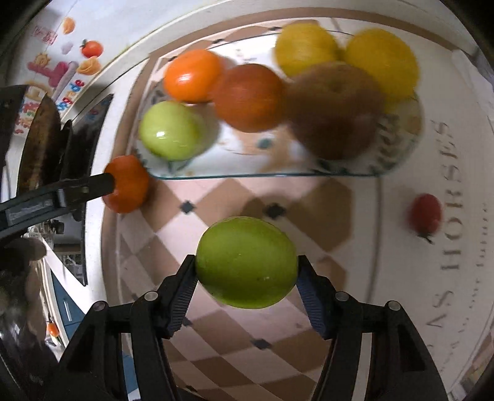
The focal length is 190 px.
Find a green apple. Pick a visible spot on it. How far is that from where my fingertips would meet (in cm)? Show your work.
Where the fingertips would meet: at (247, 262), depth: about 12.9 cm
Green apple: at (246, 261), depth: about 8.9 cm
Ahead = object depth - fingertip depth = 8.9 - 12.9 = -4.0 cm
Right of the fingertips: about -0.1 cm
Down from the fingertips: about -1.2 cm
Straight-line distance = sqrt(ahead^2 + right^2 + down^2) = sqrt((-4.0)^2 + (-0.1)^2 + (-1.2)^2) = 4.2 cm
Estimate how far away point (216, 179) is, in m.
0.165
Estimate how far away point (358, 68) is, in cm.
7.2
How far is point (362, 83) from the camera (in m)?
0.070
